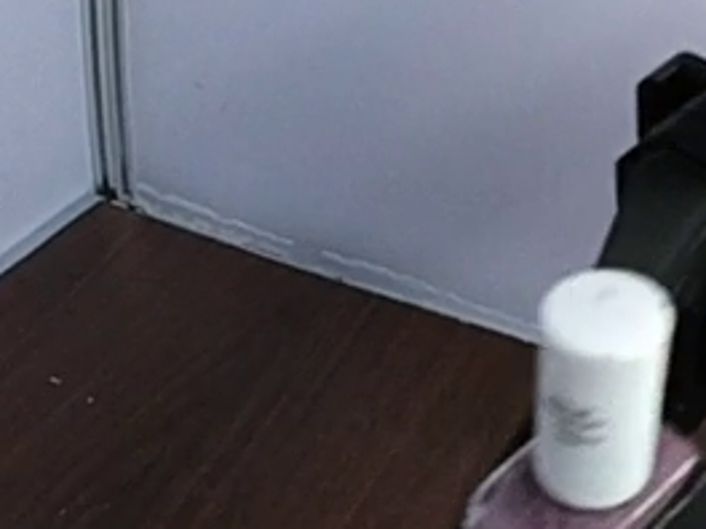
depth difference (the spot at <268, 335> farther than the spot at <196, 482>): 13 centimetres
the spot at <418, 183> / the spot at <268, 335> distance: 18 centimetres
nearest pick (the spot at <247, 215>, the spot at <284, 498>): the spot at <284, 498>
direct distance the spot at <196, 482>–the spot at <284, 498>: 6 centimetres
